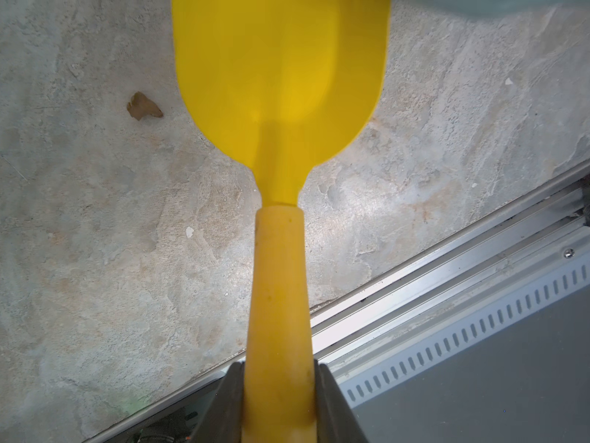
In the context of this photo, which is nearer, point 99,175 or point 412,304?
point 99,175

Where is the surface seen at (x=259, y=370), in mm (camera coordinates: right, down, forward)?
(-10, 39, 67)

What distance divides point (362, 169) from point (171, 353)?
0.25 meters

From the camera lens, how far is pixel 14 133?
0.573ft

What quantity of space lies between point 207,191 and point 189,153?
0.103ft

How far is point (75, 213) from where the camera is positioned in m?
0.19

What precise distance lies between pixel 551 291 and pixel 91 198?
18.53 inches

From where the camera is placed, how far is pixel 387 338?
272 mm

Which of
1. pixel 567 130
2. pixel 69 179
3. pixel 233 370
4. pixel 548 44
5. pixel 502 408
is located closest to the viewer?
pixel 233 370

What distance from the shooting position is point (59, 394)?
227mm

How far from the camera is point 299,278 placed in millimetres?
79

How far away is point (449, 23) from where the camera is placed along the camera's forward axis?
208 mm

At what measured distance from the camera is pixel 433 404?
0.995 ft

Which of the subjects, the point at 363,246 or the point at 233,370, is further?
the point at 363,246

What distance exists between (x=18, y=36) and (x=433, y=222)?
0.35 m

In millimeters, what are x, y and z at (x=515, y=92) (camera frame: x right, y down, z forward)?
(190, -104, 231)

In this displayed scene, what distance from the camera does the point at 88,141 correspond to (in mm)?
184
